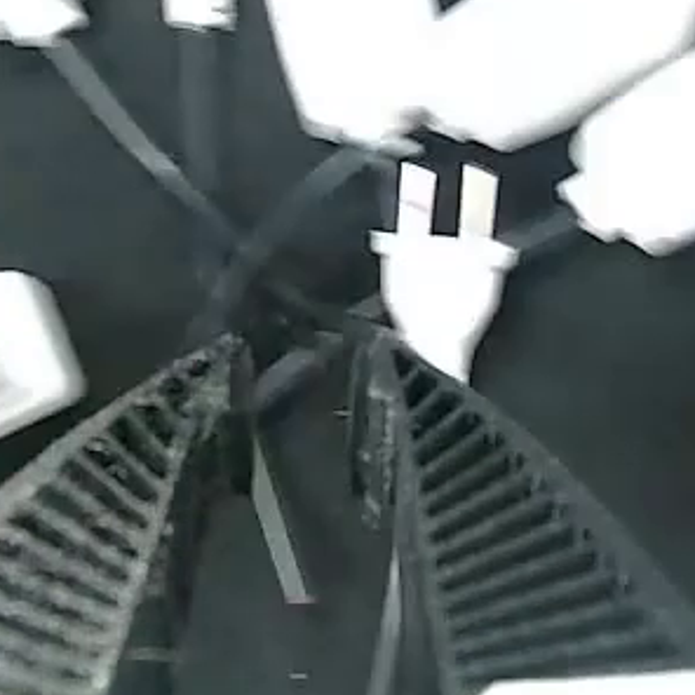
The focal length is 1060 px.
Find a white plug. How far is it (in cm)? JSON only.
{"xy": [440, 280], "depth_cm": 21.3}
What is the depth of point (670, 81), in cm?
21.7
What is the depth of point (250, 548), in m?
0.221
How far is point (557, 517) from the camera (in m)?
0.099
